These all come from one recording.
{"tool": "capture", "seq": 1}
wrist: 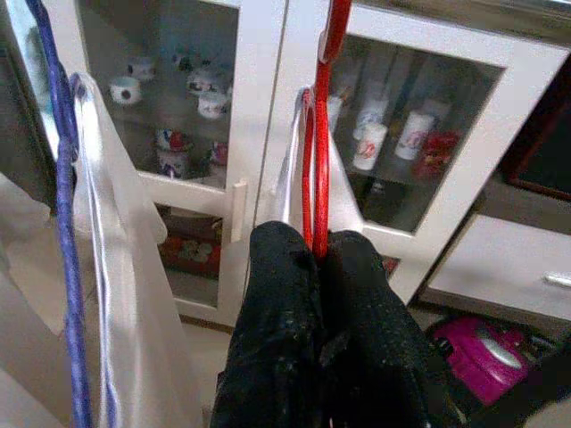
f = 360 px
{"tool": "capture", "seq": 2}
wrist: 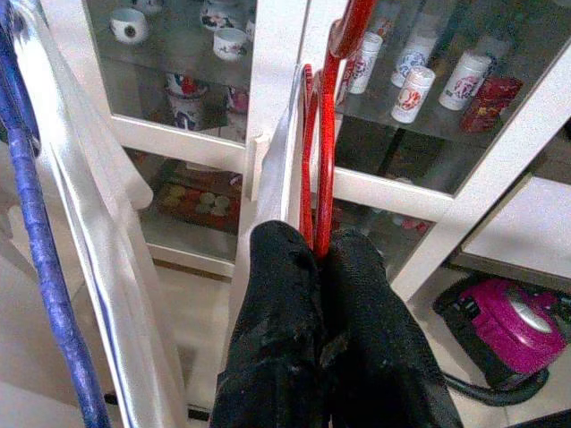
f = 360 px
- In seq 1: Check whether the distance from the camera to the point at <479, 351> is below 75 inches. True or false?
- true
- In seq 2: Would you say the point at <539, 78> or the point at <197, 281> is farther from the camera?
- the point at <197, 281>
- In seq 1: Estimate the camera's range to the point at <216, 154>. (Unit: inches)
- about 27.0 inches
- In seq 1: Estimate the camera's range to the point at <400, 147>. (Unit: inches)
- about 24.9 inches
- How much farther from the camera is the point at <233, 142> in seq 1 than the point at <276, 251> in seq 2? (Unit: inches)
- 21.4 inches
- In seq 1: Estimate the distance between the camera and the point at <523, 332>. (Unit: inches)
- about 37.2 inches
